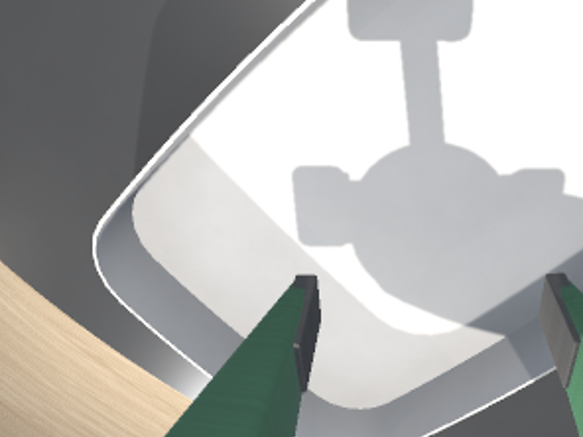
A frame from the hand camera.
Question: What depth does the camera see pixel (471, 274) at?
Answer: 26.7 cm from the camera.

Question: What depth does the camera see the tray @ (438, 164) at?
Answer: 24.0 cm from the camera.

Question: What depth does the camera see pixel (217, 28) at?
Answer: 23.6 cm from the camera.

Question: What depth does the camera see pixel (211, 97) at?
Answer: 20.4 cm from the camera.

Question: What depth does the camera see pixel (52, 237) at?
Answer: 32.7 cm from the camera.

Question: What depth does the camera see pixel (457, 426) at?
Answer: 33.5 cm from the camera.

